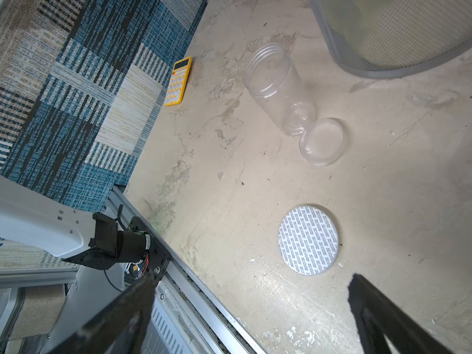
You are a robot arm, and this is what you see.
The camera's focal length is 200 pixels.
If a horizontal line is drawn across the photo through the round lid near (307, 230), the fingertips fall below it.
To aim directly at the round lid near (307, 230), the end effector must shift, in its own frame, down.
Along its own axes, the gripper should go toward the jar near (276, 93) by 2.7 cm right and 6.2 cm up.
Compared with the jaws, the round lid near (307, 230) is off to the right.
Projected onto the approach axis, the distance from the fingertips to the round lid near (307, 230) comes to 15.4 cm.
